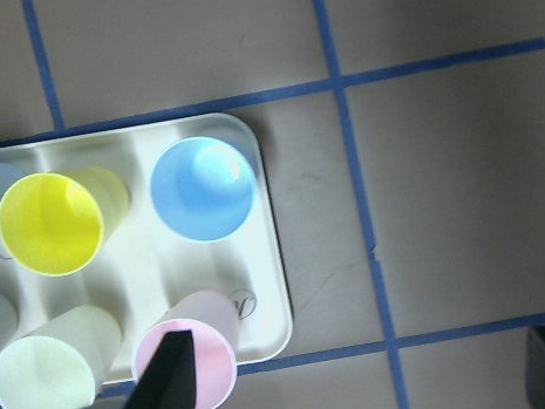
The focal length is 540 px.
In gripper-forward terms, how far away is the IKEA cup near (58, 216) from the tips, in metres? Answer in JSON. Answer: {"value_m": 0.252}
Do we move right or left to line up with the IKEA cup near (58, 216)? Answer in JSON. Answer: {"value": "left"}
